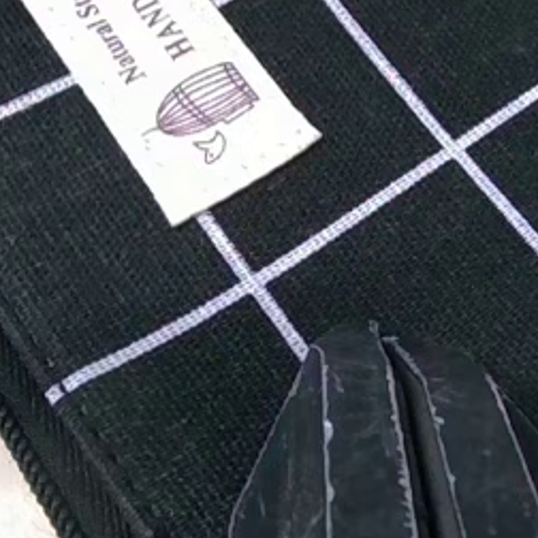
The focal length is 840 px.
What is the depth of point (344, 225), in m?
0.110
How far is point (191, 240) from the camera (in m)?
0.108
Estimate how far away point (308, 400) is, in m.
0.079
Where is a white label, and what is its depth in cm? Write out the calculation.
Location: (178, 86)
Endpoints: (85, 95), (213, 7)
Size in the image = sqrt((213 - 85)^2 + (95 - 7)^2) = 155 px
True size: about 2.3 cm
Distance = focal length * true size / size in the image = 840 * 2.3 / 155 = 12.5 cm
